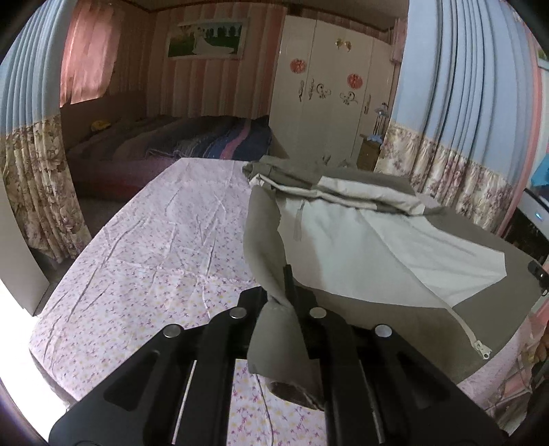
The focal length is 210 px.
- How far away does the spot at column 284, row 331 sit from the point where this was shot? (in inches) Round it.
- Approx. 3in.
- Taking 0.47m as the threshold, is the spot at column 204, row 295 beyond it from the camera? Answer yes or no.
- No.
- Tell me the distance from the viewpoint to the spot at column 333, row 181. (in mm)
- Approx. 472mm.
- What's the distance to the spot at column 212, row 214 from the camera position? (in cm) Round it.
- Approx. 41cm.
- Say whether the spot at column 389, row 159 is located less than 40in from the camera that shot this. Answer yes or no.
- Yes.
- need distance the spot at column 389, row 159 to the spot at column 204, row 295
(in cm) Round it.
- Approx. 82cm.
